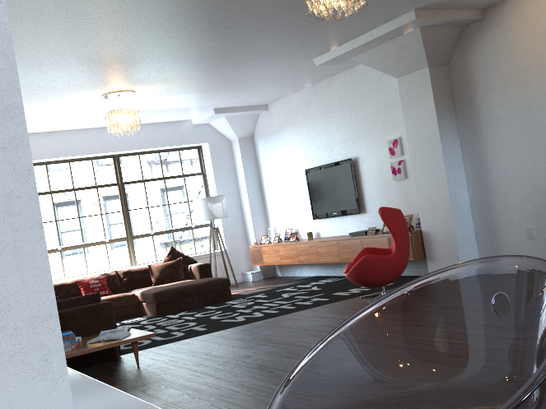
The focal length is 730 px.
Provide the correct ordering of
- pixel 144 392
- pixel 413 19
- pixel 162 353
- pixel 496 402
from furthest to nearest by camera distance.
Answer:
pixel 413 19, pixel 162 353, pixel 144 392, pixel 496 402

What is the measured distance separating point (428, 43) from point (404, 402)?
24.5ft

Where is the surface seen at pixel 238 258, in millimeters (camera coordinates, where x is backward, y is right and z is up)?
(-13192, -615, -977)

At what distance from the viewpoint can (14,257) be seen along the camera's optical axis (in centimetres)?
121

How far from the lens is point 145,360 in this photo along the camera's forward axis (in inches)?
266

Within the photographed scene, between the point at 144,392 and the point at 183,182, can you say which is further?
the point at 183,182

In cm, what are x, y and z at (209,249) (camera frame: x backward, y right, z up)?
(-1264, -108, -78)

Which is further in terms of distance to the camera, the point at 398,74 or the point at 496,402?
the point at 398,74

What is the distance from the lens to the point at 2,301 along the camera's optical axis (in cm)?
120

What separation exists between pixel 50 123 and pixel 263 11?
5400mm

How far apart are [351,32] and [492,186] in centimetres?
238

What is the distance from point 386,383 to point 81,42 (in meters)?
6.22

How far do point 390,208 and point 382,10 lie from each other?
225 centimetres

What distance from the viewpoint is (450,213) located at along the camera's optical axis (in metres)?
8.50

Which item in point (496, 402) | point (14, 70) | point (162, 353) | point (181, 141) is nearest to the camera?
point (496, 402)

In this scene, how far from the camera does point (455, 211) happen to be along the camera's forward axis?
8503 millimetres

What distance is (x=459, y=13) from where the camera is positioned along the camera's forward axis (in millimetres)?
7837

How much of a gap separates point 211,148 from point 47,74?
5348mm

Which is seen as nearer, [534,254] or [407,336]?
[407,336]

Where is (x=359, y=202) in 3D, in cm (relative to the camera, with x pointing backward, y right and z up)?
(-1060, 126, 4)

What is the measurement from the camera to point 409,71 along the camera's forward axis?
8.75 meters

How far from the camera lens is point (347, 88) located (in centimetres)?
1046

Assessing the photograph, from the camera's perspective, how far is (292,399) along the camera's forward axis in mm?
1219
